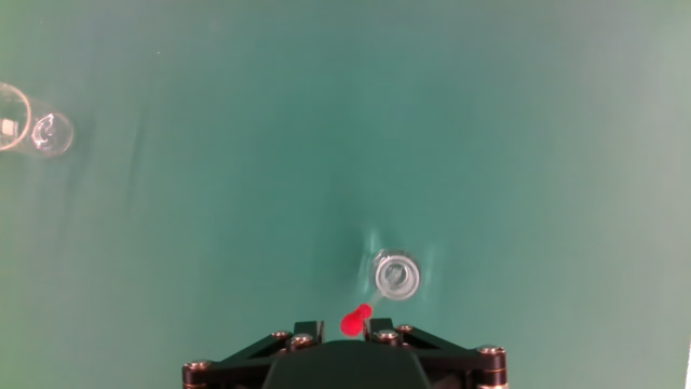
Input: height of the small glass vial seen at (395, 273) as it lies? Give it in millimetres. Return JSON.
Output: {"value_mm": 79}
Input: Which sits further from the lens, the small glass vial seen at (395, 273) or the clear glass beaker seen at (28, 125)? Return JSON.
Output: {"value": "clear glass beaker"}
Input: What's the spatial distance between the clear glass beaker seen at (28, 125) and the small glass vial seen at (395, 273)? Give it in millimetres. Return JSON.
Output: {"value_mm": 402}
